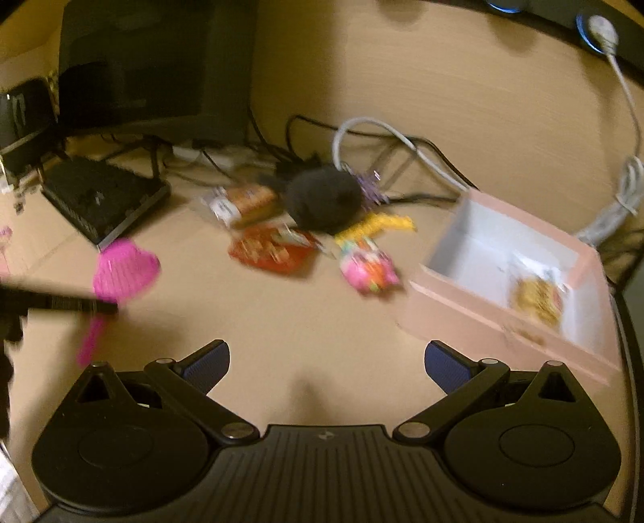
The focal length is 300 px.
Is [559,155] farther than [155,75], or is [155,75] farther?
[155,75]

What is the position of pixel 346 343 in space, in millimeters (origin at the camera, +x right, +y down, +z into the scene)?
(15, 56, 236)

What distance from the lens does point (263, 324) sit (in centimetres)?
24.5

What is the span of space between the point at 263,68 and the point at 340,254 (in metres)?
0.349

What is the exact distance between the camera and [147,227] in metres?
0.345

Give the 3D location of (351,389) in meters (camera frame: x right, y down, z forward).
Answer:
(0.017, 0.083, 0.204)

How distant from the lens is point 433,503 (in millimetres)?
38

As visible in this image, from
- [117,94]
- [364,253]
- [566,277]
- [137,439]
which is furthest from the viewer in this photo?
[117,94]

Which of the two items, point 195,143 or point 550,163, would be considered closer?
point 550,163

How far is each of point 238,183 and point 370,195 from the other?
0.701 ft

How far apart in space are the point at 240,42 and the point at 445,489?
40.2 centimetres

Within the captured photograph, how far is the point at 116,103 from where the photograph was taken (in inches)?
15.40

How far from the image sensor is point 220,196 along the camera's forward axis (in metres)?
0.337

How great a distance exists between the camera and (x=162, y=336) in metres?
0.223

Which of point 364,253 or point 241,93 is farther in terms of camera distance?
point 241,93

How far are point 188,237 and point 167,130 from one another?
20.3 cm

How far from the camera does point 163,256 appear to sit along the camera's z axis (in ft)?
0.994

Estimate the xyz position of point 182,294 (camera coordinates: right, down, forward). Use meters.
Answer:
(-0.139, 0.020, 0.263)

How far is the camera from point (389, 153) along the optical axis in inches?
15.97

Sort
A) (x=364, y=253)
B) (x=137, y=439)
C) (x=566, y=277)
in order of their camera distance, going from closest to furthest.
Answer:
(x=137, y=439) → (x=364, y=253) → (x=566, y=277)

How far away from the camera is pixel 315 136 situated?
17.37 inches

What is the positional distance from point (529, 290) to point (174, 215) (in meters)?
0.434

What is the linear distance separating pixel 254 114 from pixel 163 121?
0.162 metres
